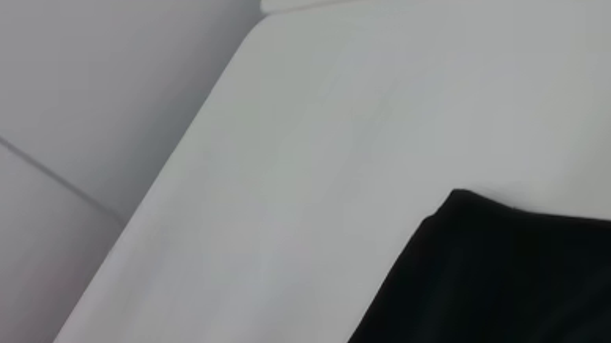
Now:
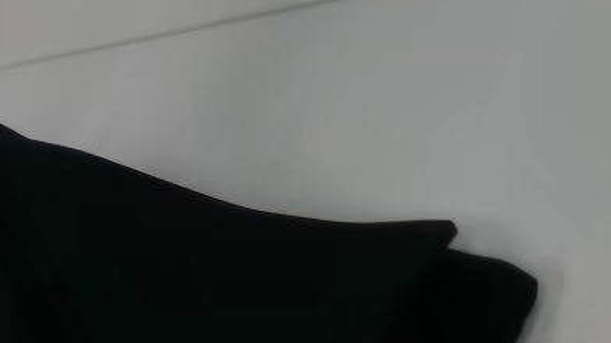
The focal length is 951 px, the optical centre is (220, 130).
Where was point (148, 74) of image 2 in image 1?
[547, 14]
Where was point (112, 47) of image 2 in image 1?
out of view
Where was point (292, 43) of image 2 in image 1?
out of view
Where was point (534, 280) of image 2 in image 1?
out of view
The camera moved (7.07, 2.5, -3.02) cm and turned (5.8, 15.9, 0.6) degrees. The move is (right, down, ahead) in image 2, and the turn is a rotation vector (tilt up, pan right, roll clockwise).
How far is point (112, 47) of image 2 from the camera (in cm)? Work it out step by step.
Same point in image 1: out of view, so can't triangulate
Depth by eye ≈ 64.4 cm
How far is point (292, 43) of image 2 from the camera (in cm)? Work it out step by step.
Same point in image 1: out of view, so can't triangulate
Depth by eye ≈ 50.5 cm
